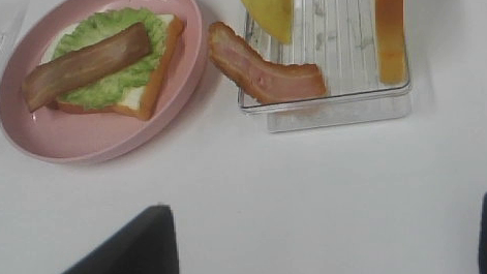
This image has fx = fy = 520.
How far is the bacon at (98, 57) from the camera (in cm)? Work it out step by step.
Real size ~ 12.6 cm
Edge pixels: (23, 94), (147, 35)
Size in pixels = sqrt((147 - 23)**2 + (94 - 35)**2) = 137 px
Distance from the camera = focal length * real size / size in pixels = 520 * 12.6 / 137 = 47.8 cm
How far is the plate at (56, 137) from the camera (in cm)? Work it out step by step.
Real size ~ 19.8 cm
Edge pixels: (0, 123), (201, 23)
Size in pixels = sqrt((201 - 0)**2 + (123 - 23)**2) = 225 px
Distance from the camera = focal length * real size / size in pixels = 520 * 19.8 / 225 = 45.8 cm
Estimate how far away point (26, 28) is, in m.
0.572
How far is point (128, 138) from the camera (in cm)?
42.2
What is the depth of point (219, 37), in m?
0.382
